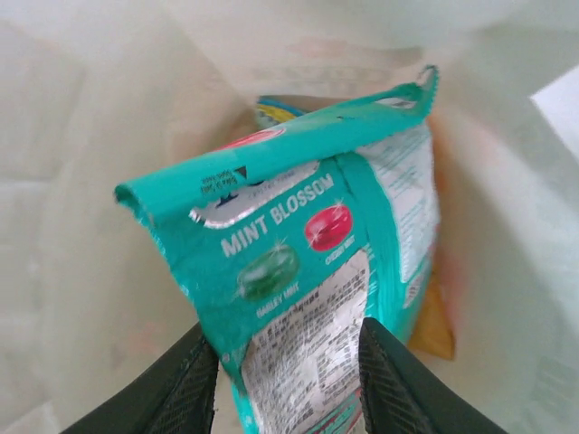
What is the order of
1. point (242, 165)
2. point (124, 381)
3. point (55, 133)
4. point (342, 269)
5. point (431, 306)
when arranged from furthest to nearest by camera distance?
point (431, 306) → point (124, 381) → point (55, 133) → point (342, 269) → point (242, 165)

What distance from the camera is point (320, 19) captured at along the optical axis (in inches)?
5.24

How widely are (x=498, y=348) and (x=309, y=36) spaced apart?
0.526ft

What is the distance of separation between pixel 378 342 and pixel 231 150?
52 millimetres

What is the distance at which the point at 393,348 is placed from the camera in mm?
74

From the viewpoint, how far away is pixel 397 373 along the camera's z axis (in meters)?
0.067

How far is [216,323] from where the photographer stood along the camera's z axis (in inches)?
3.03

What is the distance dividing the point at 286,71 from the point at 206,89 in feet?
0.141

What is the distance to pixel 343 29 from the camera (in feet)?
0.452

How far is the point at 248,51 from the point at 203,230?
121 millimetres

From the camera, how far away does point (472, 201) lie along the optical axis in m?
0.172

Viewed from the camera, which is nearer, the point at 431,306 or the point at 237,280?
the point at 237,280

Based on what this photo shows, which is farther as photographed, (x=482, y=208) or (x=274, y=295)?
(x=482, y=208)

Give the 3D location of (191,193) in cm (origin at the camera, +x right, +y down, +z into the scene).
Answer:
(-1.8, -0.4, 6.8)

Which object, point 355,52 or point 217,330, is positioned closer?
point 217,330

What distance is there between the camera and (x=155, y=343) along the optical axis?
6.91 inches

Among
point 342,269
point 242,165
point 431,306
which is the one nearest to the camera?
point 242,165

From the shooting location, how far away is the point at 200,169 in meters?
0.069

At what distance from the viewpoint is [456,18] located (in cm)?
11.0

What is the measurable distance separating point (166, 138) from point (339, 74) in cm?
9.6

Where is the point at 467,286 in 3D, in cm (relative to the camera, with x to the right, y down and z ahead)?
(9.6, 3.8, 18.9)

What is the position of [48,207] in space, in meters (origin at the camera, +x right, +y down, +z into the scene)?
(-0.083, -0.003, 0.123)

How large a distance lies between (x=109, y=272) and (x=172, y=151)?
0.072 m
